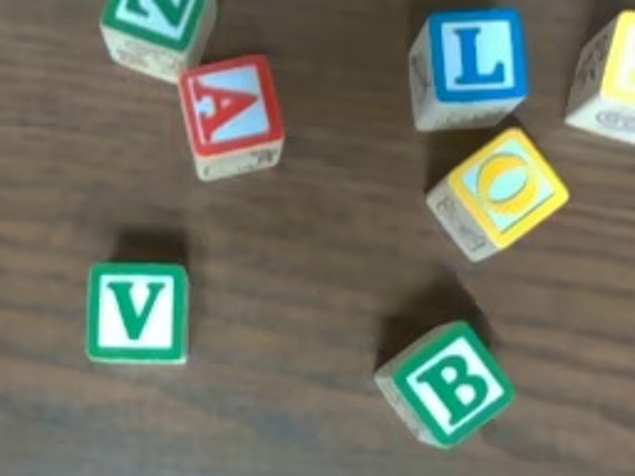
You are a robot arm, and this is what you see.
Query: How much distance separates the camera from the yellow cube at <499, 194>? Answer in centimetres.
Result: 25.6 cm
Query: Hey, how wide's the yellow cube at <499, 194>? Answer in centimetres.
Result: 3.7 cm
